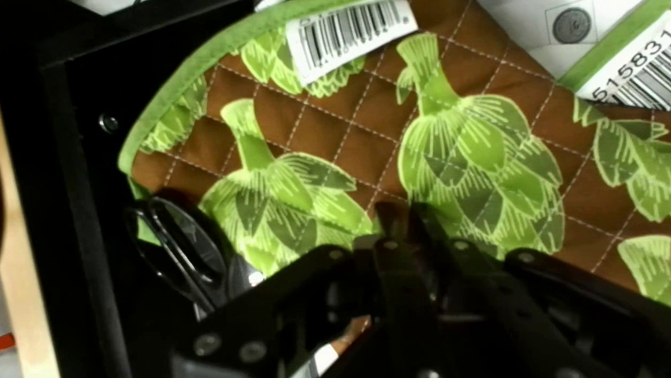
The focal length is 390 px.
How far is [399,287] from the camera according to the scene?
0.322 ft

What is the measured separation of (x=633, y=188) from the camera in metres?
0.142

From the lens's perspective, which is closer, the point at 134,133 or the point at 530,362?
the point at 530,362

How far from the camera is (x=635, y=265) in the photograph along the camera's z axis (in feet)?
0.472

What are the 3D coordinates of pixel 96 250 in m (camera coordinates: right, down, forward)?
(-0.105, 0.027, 0.173)

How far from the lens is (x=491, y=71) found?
0.150m

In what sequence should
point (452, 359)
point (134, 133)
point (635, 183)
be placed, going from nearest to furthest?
point (452, 359), point (635, 183), point (134, 133)

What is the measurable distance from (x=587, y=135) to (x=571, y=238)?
0.039 meters

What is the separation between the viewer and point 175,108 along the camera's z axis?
0.557 ft

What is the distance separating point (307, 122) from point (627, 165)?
4.78 inches

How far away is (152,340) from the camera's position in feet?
0.608

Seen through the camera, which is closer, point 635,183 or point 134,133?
point 635,183

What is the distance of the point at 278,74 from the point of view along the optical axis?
0.536 feet

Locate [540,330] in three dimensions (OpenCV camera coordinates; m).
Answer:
(0.043, 0.030, 0.083)

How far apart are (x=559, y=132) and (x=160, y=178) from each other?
0.548 ft

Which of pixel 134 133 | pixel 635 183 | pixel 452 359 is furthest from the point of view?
pixel 134 133

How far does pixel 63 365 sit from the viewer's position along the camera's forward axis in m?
0.160

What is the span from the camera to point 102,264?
0.569ft

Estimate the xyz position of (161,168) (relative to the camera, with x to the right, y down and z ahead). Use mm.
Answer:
(-78, -9, 178)

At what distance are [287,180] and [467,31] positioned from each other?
0.306ft

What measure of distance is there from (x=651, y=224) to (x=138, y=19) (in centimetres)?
22.1

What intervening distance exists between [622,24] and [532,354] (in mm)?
151

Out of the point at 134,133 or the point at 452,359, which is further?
the point at 134,133
